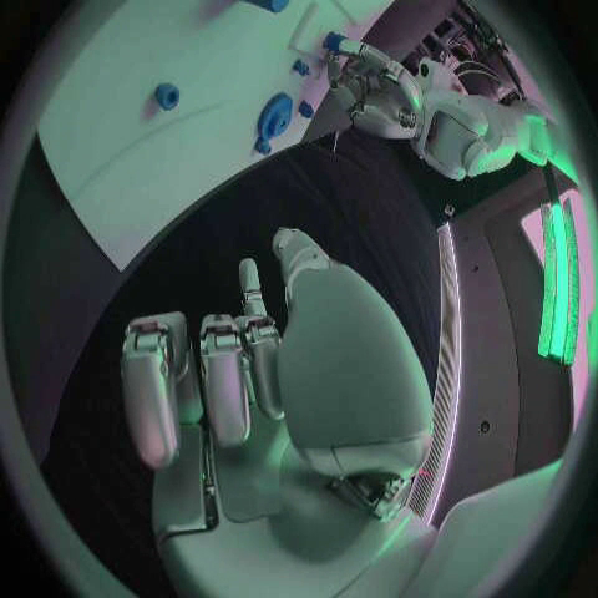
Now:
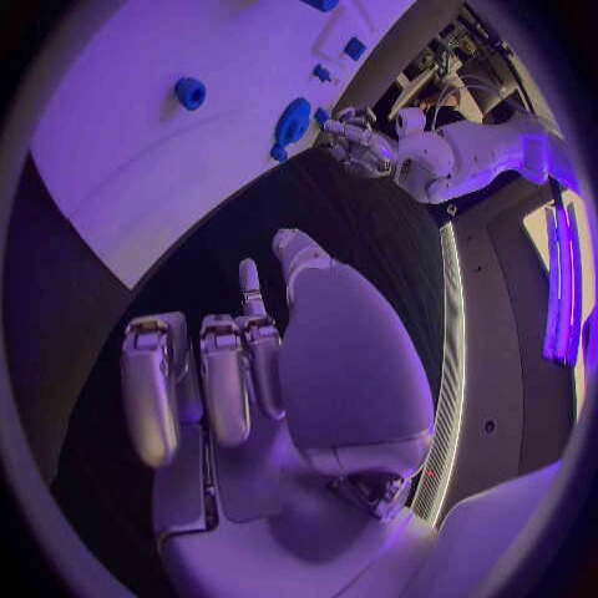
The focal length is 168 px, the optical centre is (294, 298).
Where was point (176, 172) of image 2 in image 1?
[162, 162]
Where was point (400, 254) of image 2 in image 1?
[397, 254]
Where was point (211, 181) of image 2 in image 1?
[196, 172]
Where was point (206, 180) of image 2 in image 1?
[191, 170]
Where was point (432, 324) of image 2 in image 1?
[429, 325]
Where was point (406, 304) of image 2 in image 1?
[402, 304]
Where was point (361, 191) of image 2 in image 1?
[358, 190]
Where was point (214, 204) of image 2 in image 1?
[201, 195]
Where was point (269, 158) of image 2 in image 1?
[254, 151]
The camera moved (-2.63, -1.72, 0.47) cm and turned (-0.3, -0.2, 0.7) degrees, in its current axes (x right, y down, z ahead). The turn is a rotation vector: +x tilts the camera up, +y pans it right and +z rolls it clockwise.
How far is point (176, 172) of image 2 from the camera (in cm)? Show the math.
In image 1: (162, 162)
Lens distortion: too large to triangulate
Estimated depth ≈ 10.1 cm
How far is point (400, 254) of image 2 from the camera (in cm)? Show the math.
In image 1: (397, 254)
Lens distortion: too large to triangulate
Estimated depth ≈ 109.6 cm
